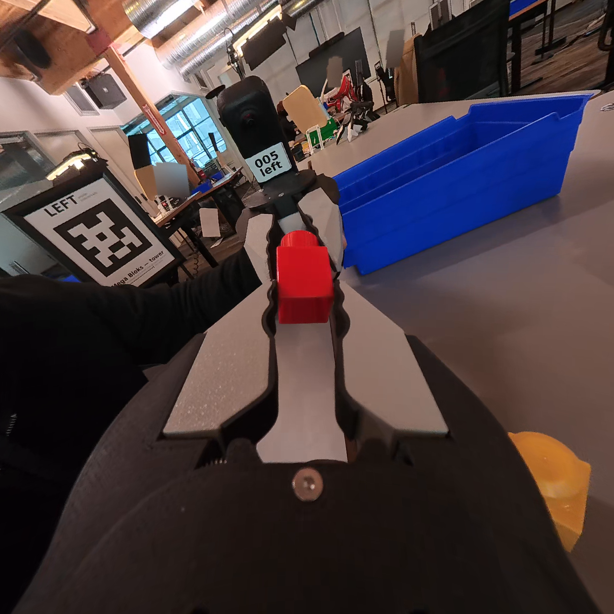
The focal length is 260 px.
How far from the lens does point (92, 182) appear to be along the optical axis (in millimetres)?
661

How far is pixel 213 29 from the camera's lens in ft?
13.82

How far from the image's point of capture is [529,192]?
319mm

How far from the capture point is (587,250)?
0.813 feet

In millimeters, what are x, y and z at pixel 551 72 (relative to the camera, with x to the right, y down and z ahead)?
(2913, -2791, 3065)

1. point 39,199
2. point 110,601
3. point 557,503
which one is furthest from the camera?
point 39,199

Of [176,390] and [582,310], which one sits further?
[582,310]

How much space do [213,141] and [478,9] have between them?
405.5cm

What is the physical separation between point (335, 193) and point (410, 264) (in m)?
0.19

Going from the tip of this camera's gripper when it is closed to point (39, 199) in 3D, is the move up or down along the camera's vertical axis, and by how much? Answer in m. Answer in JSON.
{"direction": "up", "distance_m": 0.236}

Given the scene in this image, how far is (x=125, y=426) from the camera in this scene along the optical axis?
0.06 m

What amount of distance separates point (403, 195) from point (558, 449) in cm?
27.2

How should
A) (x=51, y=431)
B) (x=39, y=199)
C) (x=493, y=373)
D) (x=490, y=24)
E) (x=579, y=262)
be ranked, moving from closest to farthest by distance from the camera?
(x=493, y=373) → (x=579, y=262) → (x=51, y=431) → (x=39, y=199) → (x=490, y=24)

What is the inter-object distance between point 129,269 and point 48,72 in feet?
17.45

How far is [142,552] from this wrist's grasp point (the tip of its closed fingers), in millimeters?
126

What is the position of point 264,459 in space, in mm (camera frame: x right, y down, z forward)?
(-39, 139, 236)

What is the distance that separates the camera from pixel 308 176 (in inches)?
9.67

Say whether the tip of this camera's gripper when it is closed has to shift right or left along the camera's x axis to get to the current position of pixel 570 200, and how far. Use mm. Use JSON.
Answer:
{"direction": "right", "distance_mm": 315}

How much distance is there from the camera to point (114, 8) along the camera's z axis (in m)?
3.29

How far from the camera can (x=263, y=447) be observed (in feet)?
0.80

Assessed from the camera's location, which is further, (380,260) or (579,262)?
(380,260)

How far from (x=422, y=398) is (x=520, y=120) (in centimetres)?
46.9

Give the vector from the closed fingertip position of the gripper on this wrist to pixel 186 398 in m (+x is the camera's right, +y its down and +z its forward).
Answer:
(-0.032, 0.040, -0.082)

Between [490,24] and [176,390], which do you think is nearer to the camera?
[176,390]

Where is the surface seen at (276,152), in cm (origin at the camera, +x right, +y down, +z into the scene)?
(-3.0, -14.9, 25.0)

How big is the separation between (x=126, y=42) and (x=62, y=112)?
1402 mm

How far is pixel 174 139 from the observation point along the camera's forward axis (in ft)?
13.99
